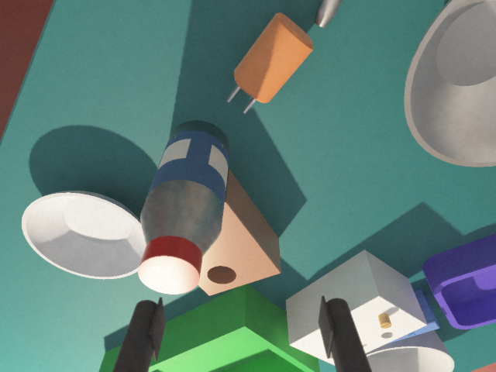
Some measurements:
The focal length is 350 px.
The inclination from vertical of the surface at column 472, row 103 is 40°.
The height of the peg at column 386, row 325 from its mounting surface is 0.9 cm.
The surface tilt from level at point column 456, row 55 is 0°.
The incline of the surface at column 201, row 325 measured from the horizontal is 90°.
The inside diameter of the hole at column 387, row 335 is 1.2 cm.
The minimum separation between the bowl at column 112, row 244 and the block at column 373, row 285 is 16.2 cm.
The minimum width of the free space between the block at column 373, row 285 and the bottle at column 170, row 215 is 16.2 cm.
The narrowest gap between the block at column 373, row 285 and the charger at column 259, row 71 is 18.7 cm.
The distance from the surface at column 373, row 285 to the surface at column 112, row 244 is 23.7 cm.
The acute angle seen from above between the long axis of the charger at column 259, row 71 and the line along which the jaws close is 54°.
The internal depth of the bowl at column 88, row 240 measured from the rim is 2.2 cm.
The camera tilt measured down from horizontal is 52°.
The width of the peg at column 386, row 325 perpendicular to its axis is 0.9 cm.
